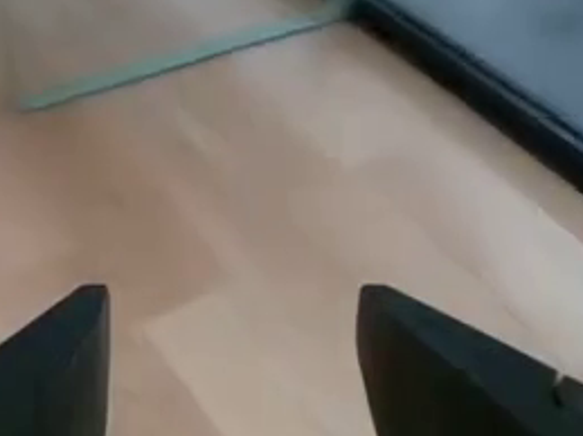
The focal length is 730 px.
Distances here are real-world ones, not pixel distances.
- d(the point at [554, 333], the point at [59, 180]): 23 cm
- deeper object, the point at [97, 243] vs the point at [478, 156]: the point at [478, 156]
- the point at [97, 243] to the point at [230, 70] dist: 15 cm
